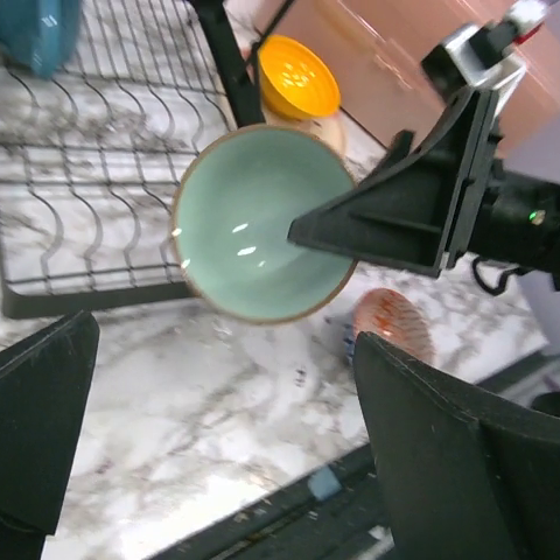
Prompt: Which is the farther of the mint-green bowl @ [264, 174] and the small red-patterned bowl @ [383, 314] from the gripper's fingertips?
Response: The small red-patterned bowl

Prompt: Direction check: does moving the mint-green bowl @ [264, 174] to the blue mug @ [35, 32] mean going left or right in the image?
Response: Left

Prompt: Ignoring left and right, is the blue mug up or down from the small red-patterned bowl @ [383, 314] in the picture?
Response: Up

